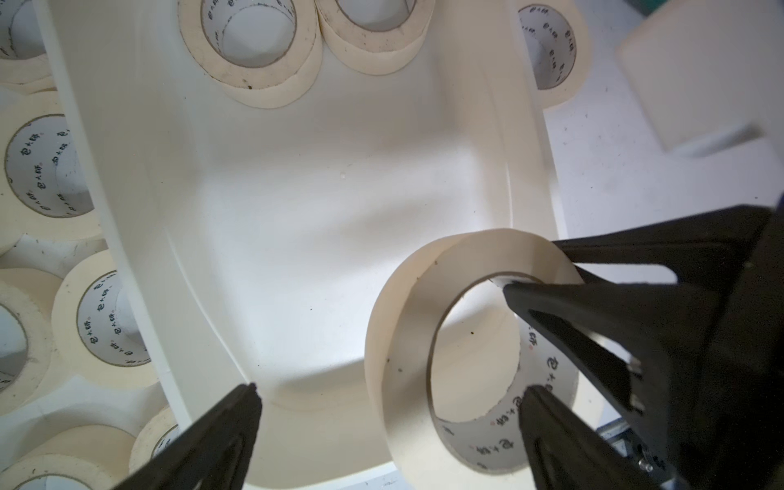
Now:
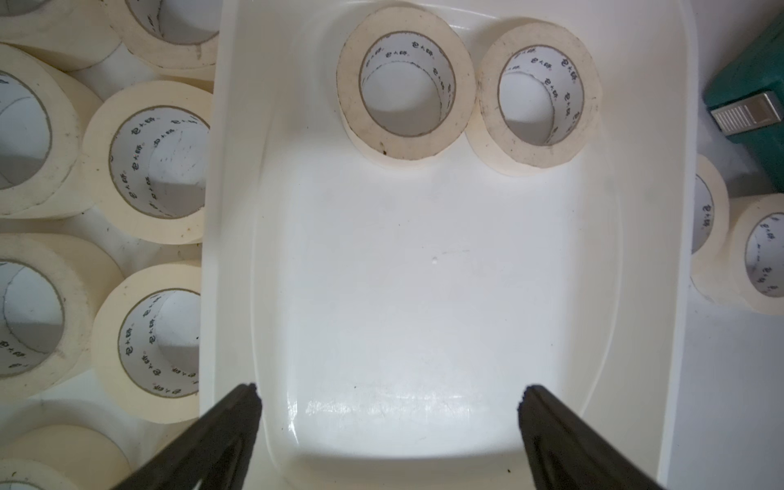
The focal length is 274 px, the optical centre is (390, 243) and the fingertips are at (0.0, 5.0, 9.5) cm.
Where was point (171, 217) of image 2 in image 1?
[84, 212]
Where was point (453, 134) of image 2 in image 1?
[306, 48]
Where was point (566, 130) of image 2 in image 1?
[412, 8]
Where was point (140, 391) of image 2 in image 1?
[115, 367]
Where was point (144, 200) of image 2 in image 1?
[60, 211]
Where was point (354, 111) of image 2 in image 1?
[209, 60]
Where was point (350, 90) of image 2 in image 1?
[199, 42]
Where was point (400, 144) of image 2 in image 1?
[261, 74]
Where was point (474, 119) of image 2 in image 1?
[325, 30]
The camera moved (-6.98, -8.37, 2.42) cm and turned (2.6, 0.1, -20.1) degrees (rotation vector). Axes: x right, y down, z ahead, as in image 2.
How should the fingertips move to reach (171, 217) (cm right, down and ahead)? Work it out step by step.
In image 1: (84, 212)
Lens distortion: small
Without the rotation = (84, 212) rotated by (-2.6, -0.1, 20.1) degrees = (114, 122)
Disparity in y = 122 - 217 = -95 px
Pixels from centre = 122 - 243 = -121 px
Depth = (focal length * move down - pixels from centre * move ahead) / disparity = (274 * (-8.37) - (-121) * 2.42) / (-95) = (-2293.38 - (-292.82)) / (-95) = -2000.56 / (-95) = 21.1 cm
Right of the camera = (x - centre x) * depth / focal length = (171 - 390) * 21.1 / 274 = -16.9 cm
Down from the camera = (y - centre y) * depth / focal length = (217 - 243) * 21.1 / 274 = -2.0 cm
Offset = (right, down, depth) - fingertips = (-16.9, -2.0, 21.1) - (0.0, 5.0, 9.5) = (-16.9, -7.0, 11.6) cm
Between the fingers? no
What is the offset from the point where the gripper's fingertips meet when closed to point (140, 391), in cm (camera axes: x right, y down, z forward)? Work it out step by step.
In image 1: (115, 367)
Lens distortion: small
Without the rotation = (115, 367) rotated by (-2.6, -0.1, 20.1) degrees = (82, 277)
Disparity in y = 277 - 391 = -114 px
Pixels from centre = 277 - 243 = 34 px
Depth = (focal length * move down - pixels from centre * move ahead) / disparity = (274 * (-8.37) - 34 * 2.42) / (-114) = (-2293.38 - 82.28) / (-114) = -2375.66 / (-114) = 20.8 cm
Right of the camera ≈ -19.0 cm
Down from the camera ≈ 10.5 cm
Offset = (right, down, depth) - fingertips = (-19.0, 10.5, 20.8) - (0.0, 5.0, 9.5) = (-19.0, 5.5, 11.3) cm
Between the fingers? no
